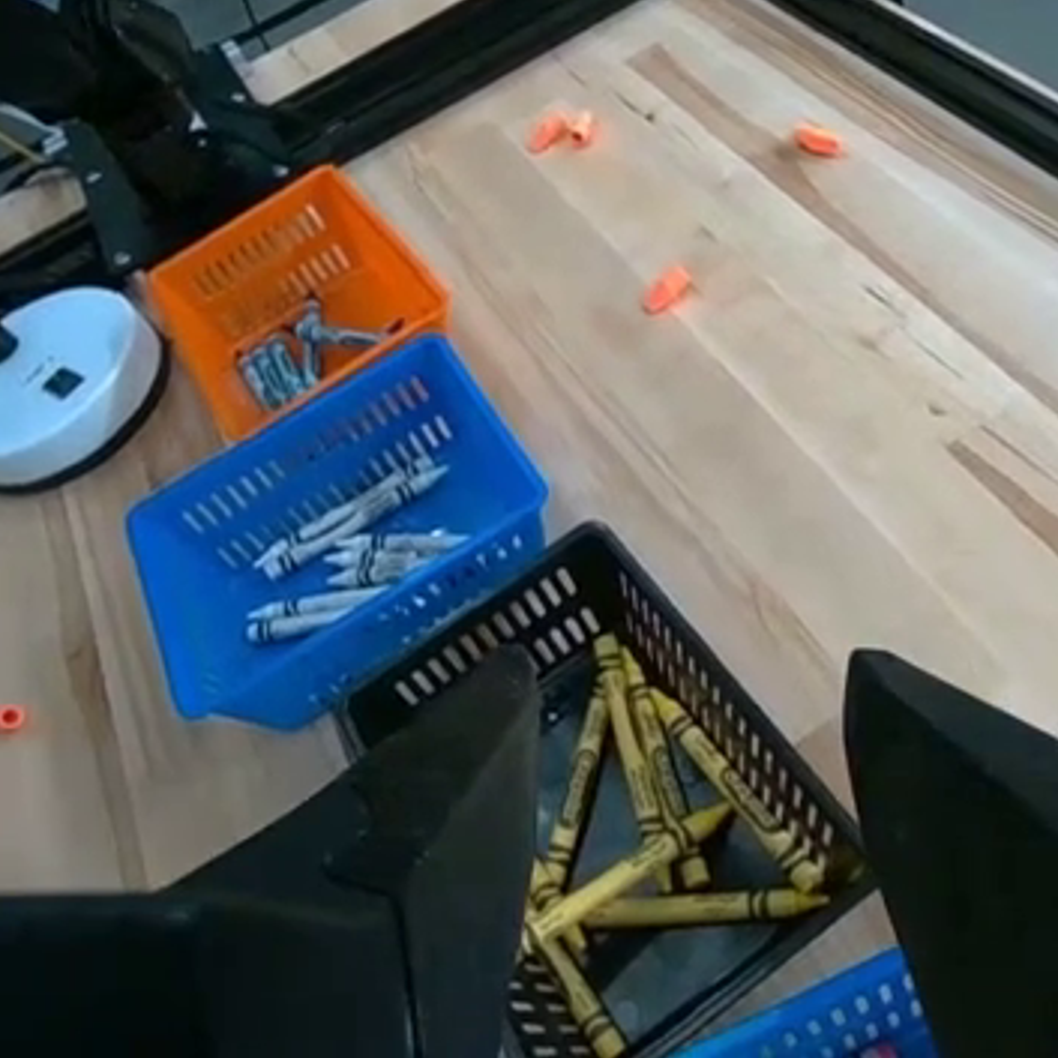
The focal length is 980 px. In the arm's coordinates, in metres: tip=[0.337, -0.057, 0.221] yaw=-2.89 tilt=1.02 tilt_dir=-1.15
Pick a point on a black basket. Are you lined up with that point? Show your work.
Black basket: pixel (642, 771)
Spot straight below the gripper: (840, 994)
Offset right in the picture ≈ -0.060 m
Offset up in the picture ≈ 0.080 m
Picture right, in the arm's axes = (cos(yaw), sin(yaw)) = (cos(-2.89), sin(-2.89)) = (-0.969, -0.249)
Picture up, in the arm's axes = (-sin(yaw), cos(yaw)) = (0.249, -0.969)
Move = offset right × picture right + offset up × picture up = -0.060 × (-0.969, -0.249) + 0.080 × (0.249, -0.969) = (0.078, -0.063) m
Goal = tip + move = (0.337, -0.057) + (0.078, -0.063) = (0.415, -0.120) m
Distance to move = √(0.078² + (-0.063)²) = 0.100 m
Lined up (within 0.02 m)? 0.100 ≥ 0.02, so no
